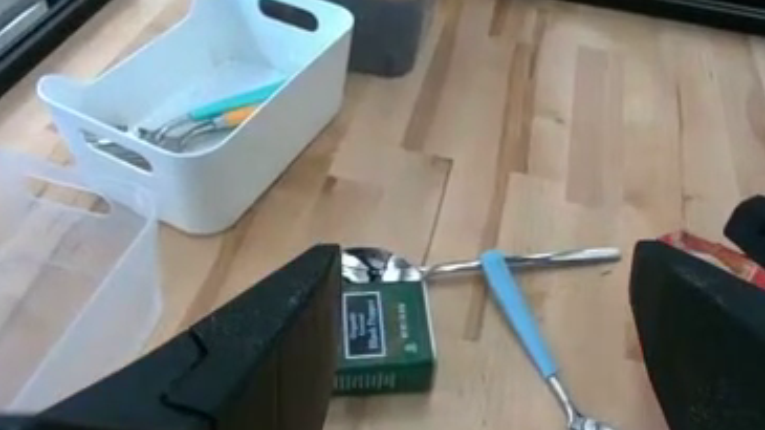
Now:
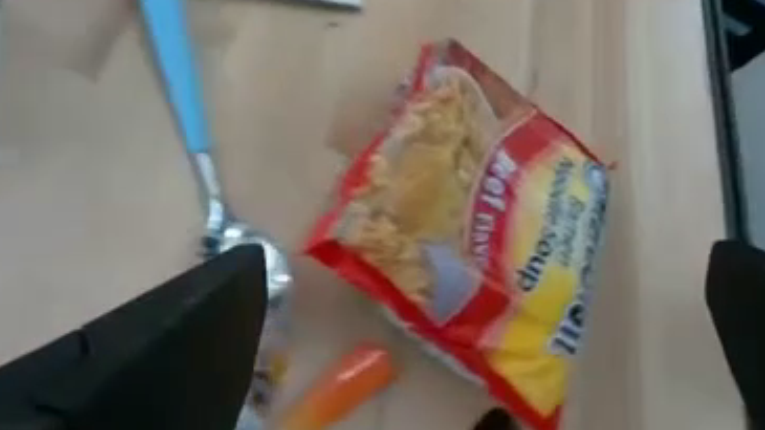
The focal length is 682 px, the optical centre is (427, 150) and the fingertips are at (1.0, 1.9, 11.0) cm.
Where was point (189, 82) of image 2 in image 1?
[532, 333]
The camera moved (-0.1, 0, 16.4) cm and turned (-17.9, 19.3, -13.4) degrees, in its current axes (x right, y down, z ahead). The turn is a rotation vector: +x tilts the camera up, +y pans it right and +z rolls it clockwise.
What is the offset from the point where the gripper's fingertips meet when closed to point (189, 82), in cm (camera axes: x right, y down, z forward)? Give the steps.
Match in image 1: (532, 333)
Lens distortion: small
With the camera's turn undone = (532, 333) rotated by (17.9, -19.3, 13.4) degrees = (281, 108)
Disparity in x = 281 - 189 = 92 px
Pixels from centre = 281 - 427 = -146 px
Depth = (focal length * move right - pixels from centre * move ahead) / disparity = (682 * (-0.1) - (-146) * 16.4) / 92 = (-68.2 - (-2394.4)) / 92 = 2326.2 / 92 = 25.3 cm
Right of the camera = (x - centre x) * depth / focal length = (189 - 427) * 25.3 / 682 = -8.8 cm
Down from the camera = (y - centre y) * depth / focal length = (82 - 150) * 25.3 / 682 = -2.5 cm
From the fingertips = (right, down, depth) - fingertips = (-8.8, -2.5, 25.3) - (1.0, 1.9, 11.0) = (-9.8, -4.4, 14.3) cm
Between the fingers? no
